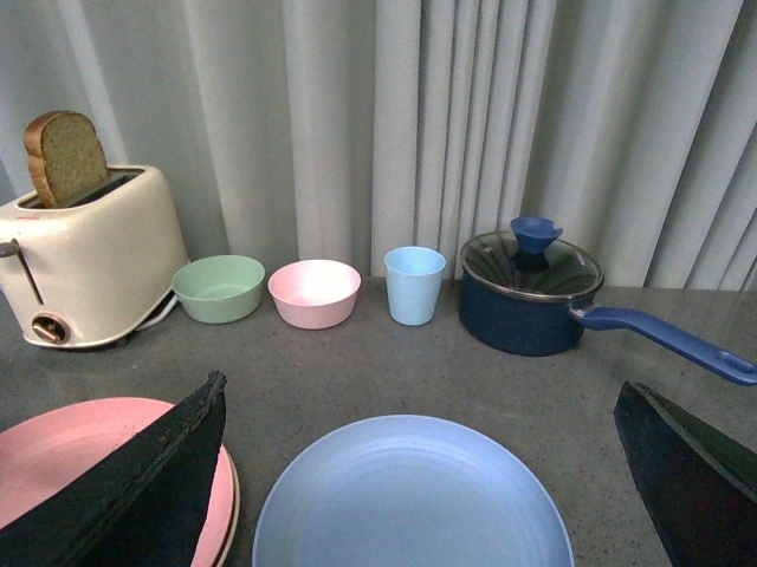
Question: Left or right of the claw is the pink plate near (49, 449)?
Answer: I'm going with left.

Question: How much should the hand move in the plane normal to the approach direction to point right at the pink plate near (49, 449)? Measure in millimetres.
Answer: Move the gripper 291 millimetres left and 249 millimetres down.

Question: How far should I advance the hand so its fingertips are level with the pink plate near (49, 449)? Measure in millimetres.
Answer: Roughly 200 millimetres.

